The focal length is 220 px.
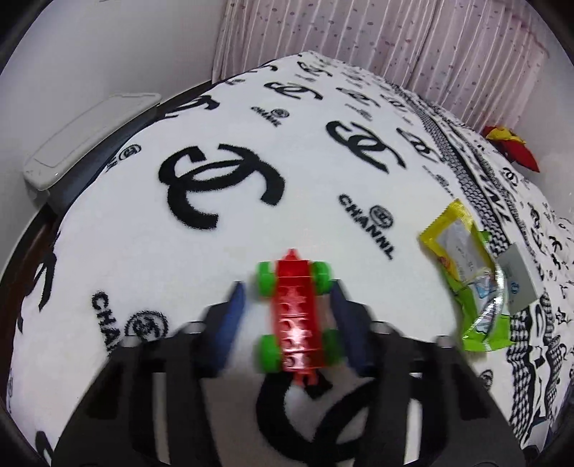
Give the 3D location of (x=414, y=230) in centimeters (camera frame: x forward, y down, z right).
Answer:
(18.5, -0.3, 11.8)

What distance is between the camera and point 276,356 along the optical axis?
0.089 meters

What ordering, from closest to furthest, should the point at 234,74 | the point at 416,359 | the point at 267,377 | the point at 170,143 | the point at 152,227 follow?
the point at 416,359
the point at 267,377
the point at 152,227
the point at 170,143
the point at 234,74

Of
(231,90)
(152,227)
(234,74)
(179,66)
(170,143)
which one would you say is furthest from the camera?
(234,74)

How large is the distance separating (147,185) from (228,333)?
0.460 ft

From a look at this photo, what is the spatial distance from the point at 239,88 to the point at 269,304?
1.219ft

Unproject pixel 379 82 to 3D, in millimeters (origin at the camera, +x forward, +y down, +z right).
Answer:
(788, -704, 421)

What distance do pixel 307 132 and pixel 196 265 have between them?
0.207 metres

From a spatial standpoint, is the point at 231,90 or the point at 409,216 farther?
the point at 231,90

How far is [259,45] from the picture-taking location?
1.432 meters

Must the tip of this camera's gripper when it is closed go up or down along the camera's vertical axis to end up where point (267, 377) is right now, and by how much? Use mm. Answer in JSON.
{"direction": "down", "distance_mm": 36}

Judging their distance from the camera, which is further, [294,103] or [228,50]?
[228,50]

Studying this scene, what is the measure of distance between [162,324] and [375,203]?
0.190 meters

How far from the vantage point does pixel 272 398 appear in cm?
8.6

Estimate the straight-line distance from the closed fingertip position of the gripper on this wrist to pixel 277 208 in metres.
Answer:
0.061

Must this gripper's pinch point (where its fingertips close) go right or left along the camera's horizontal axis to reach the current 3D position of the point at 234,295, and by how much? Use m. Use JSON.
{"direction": "left", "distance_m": 0.026}

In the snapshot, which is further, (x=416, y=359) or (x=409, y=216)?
(x=409, y=216)

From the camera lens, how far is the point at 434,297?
0.143 m

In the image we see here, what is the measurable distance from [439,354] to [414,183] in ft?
0.771

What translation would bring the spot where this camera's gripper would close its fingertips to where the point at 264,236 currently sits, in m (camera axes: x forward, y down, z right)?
(0.013, -0.033, -0.015)

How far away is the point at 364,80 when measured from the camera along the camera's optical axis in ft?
2.173

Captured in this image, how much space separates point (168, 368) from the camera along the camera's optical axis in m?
0.053

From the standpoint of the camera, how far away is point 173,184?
0.517 ft

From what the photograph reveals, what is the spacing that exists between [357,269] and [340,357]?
0.215 ft

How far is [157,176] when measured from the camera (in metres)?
0.160

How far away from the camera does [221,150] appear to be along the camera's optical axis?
0.642ft

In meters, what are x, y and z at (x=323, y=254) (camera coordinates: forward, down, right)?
(0.145, 0.014, 0.023)
